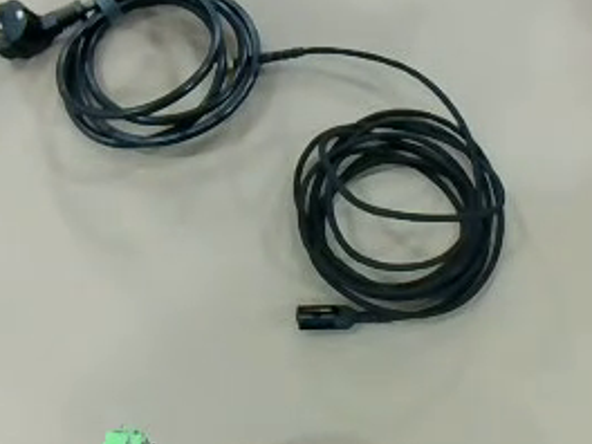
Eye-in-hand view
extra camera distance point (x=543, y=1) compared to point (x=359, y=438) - 10.2 centimeters
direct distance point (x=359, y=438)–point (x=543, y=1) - 33.3 centimeters
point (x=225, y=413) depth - 45.6 centimeters
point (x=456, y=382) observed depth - 46.4 centimeters
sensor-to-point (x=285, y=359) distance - 46.7 centimeters
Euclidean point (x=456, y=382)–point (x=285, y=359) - 10.1 centimeters
